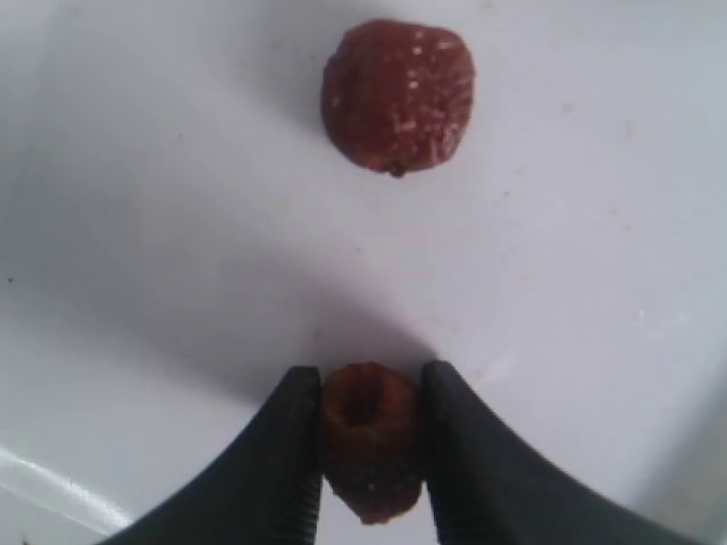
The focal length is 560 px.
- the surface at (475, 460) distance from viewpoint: 7.9 centimeters.
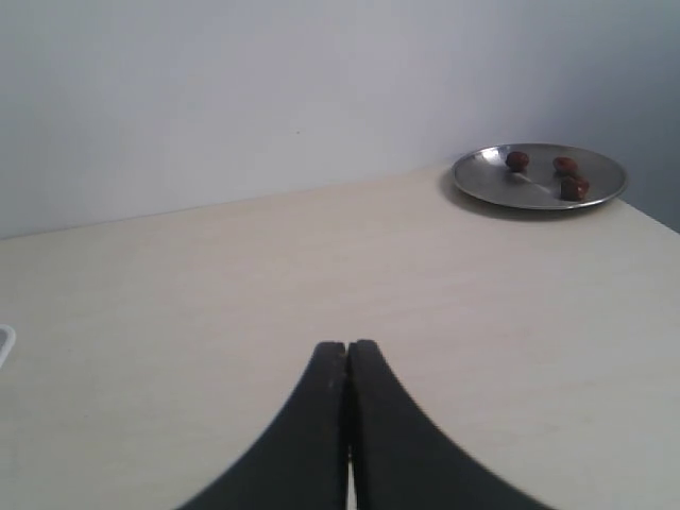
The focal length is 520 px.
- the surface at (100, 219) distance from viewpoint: 66.5 centimeters.
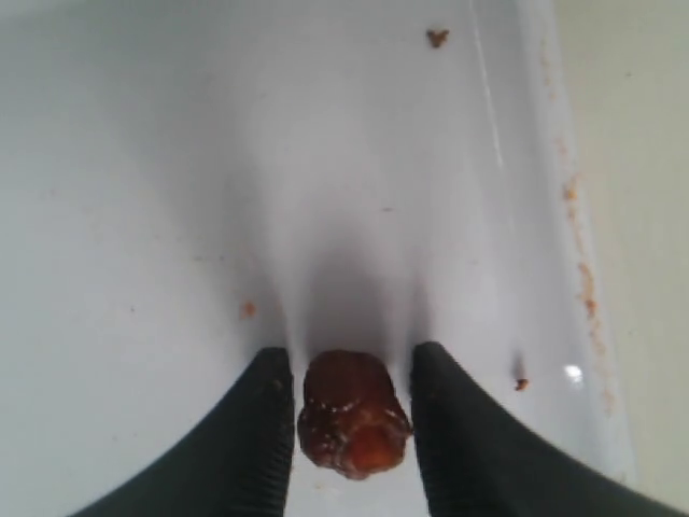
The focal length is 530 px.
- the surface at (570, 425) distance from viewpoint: 13.0 centimeters.
